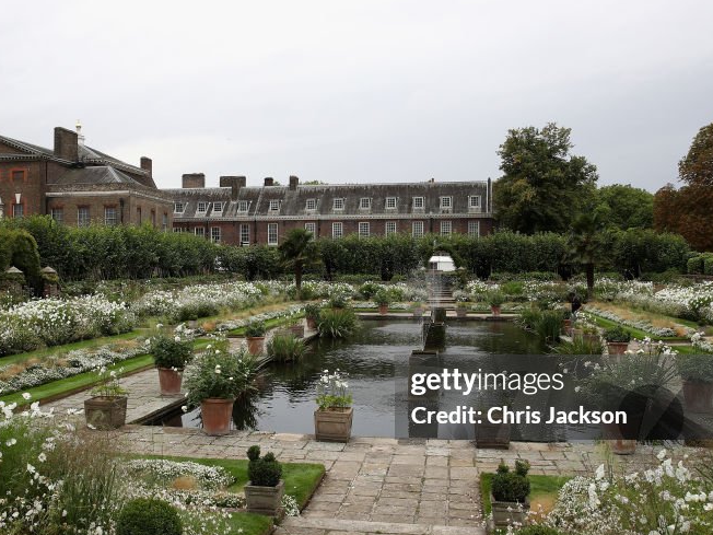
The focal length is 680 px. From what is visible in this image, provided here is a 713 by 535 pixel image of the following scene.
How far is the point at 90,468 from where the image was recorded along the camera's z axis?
4439 millimetres

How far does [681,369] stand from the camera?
9.02 m

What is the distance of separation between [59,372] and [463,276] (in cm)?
3110

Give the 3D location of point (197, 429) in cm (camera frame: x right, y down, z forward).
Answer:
(-226, 230, 951)

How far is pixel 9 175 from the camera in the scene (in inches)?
1652

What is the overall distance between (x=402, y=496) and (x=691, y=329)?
44.1ft

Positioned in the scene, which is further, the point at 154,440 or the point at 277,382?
the point at 277,382

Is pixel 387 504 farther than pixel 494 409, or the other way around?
pixel 494 409

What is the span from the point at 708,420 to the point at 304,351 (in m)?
9.83

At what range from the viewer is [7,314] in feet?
47.7

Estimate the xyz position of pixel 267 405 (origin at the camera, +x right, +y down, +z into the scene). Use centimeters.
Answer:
(-158, 243, 1193)

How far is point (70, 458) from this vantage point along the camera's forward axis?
447 centimetres

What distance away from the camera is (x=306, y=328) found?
2074 centimetres

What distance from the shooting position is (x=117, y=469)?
475 centimetres

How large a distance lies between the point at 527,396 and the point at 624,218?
201 feet

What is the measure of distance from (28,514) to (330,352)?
536 inches

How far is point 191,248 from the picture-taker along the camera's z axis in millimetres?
35786

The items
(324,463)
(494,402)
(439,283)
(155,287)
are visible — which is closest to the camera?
(324,463)

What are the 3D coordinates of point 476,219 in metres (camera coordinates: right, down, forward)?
(8.68, -3.53, 51.57)

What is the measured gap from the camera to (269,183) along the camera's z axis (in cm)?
5599

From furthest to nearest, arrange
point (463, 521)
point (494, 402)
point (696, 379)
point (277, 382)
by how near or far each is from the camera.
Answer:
point (277, 382) > point (494, 402) > point (696, 379) > point (463, 521)

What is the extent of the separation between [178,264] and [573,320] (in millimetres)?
19669

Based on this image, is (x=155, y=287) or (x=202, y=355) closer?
(x=202, y=355)
